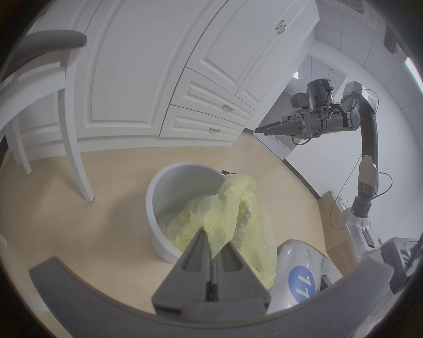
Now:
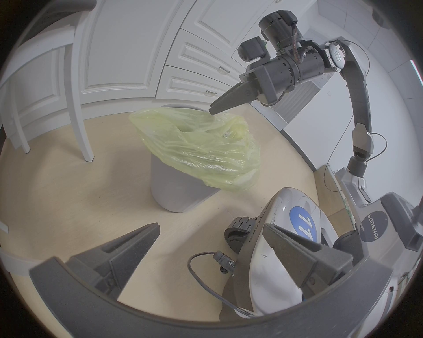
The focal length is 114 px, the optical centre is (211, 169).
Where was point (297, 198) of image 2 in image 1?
[299, 255]
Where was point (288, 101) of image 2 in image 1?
hidden
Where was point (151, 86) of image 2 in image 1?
[155, 125]
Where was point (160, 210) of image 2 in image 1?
[159, 261]
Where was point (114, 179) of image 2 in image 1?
[113, 224]
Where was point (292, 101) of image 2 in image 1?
hidden
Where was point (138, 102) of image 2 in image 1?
[141, 140]
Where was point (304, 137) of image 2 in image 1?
[307, 166]
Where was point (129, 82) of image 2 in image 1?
[133, 120]
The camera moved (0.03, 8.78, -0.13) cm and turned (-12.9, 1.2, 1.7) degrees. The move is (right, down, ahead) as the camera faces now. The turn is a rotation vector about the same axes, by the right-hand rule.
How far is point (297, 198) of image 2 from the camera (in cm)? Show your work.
Same point in image 1: (299, 255)
Lens distortion: too large to triangulate
Estimated depth ≈ 25.7 cm
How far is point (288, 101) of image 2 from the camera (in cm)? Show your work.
Same point in image 1: hidden, so can't triangulate
Estimated depth ≈ 419.7 cm
